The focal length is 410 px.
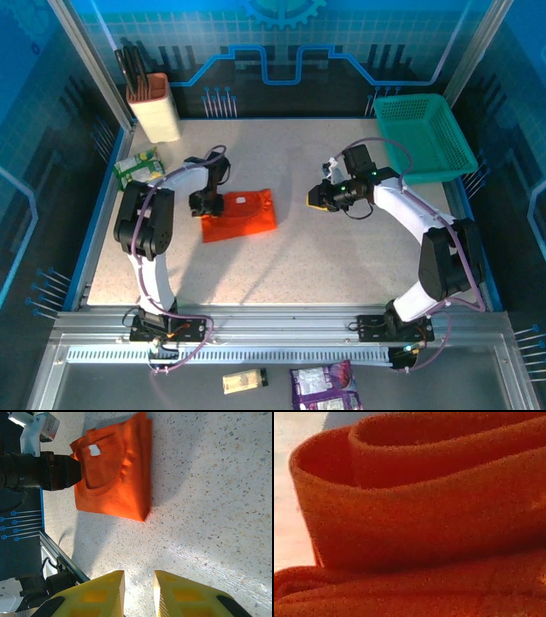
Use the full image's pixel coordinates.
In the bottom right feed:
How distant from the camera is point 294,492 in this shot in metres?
0.088

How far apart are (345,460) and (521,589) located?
0.036 meters

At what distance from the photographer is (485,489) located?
0.204 feet

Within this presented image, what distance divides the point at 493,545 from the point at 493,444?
1.6cm

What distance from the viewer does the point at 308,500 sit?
67 mm

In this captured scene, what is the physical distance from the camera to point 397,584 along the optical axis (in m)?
0.068

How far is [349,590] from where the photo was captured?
0.227ft

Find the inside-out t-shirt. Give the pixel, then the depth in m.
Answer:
[513, 561], 0.066 m

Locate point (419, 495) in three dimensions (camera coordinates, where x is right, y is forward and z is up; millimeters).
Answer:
(1, 63, 3)

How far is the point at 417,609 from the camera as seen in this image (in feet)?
0.215

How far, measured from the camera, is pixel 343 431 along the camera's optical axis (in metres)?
0.072

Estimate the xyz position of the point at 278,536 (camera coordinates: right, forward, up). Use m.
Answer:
(-0.030, 0.092, -0.005)

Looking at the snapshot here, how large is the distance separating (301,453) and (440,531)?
0.027 meters

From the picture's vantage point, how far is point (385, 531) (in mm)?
67
